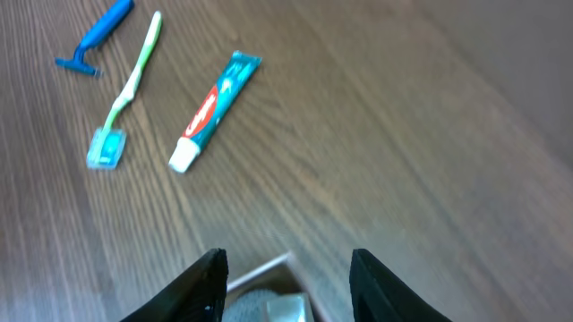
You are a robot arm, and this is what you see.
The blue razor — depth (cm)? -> Around 29.1 cm.
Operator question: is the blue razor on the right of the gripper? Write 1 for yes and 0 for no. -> 0
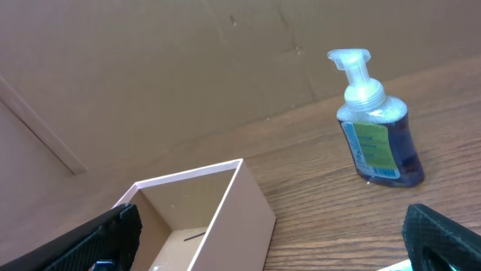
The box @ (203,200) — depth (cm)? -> Around 38.1 cm.
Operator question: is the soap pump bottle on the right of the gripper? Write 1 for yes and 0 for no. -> 1
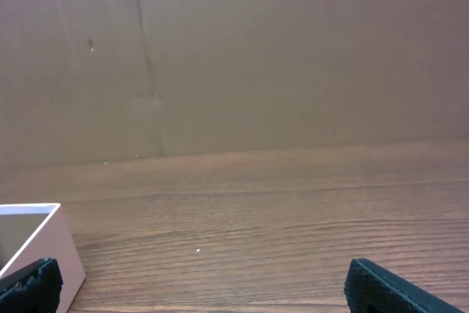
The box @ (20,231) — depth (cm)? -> Around 32.2 cm.
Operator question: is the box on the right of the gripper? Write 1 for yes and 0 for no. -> 0
